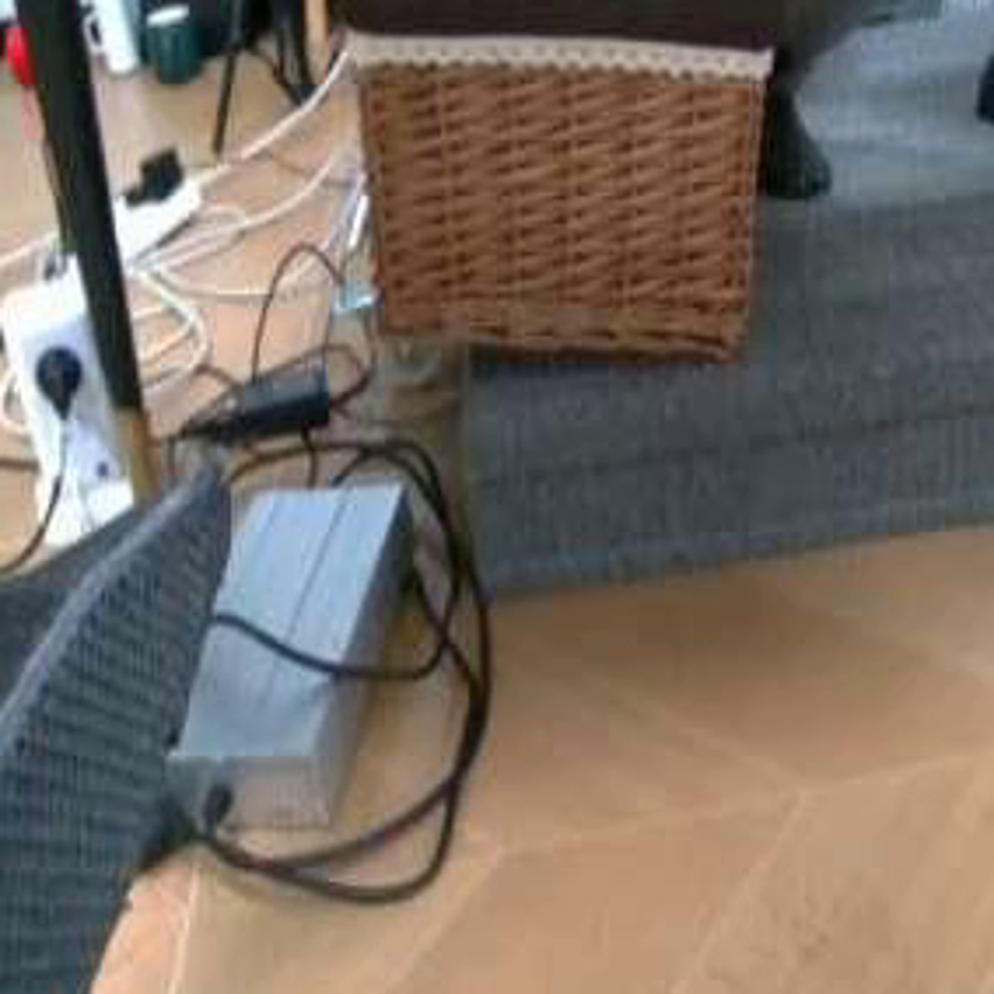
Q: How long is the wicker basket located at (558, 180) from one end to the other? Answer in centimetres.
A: about 28.6 centimetres
